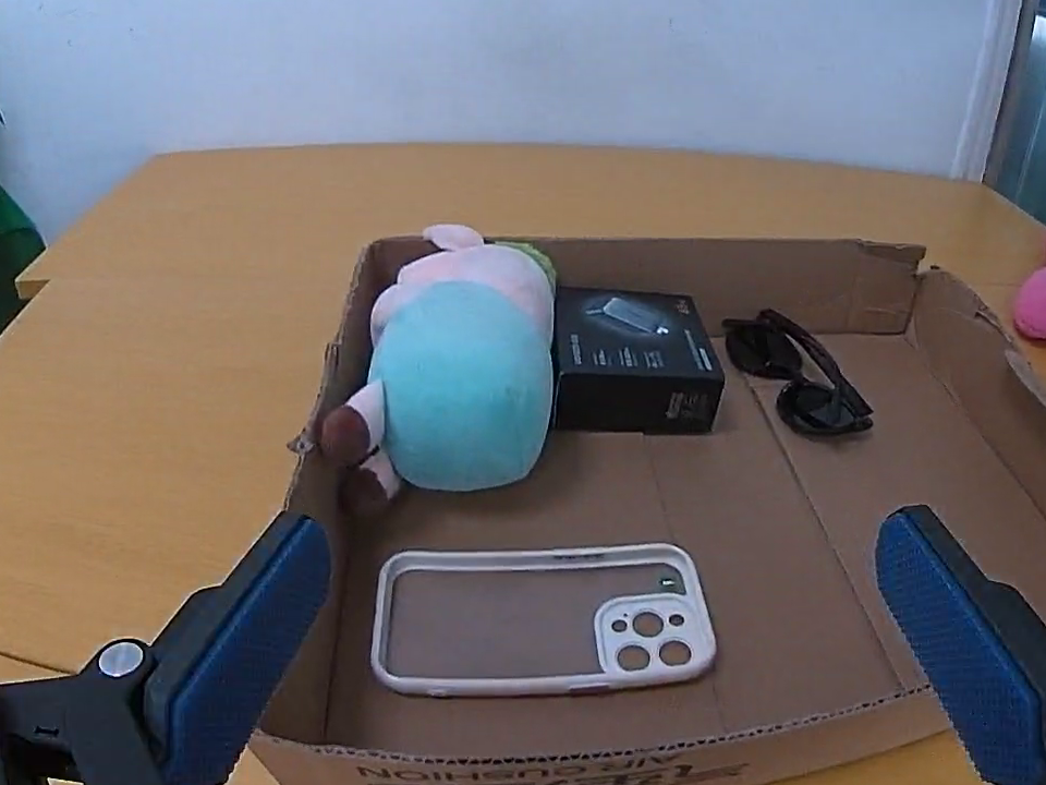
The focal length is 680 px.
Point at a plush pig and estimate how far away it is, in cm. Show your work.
Pixel: (459, 369)
Edge pixels: (373, 343), (549, 424)
Apparent size = √((549 − 373)² + (424 − 343)²) = 194 px
Actual size ≈ 10.0 cm
Depth = focal length × actual size ÷ apparent size = 680 × 10.0 ÷ 194 = 35.1 cm
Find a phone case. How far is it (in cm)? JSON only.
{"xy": [544, 617], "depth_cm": 29.7}
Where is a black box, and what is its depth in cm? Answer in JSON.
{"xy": [639, 378], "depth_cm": 40.0}
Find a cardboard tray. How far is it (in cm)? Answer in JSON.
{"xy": [982, 347], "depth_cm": 44.8}
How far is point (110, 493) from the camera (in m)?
0.32
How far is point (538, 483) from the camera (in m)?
0.37
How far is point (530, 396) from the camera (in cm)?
33.6
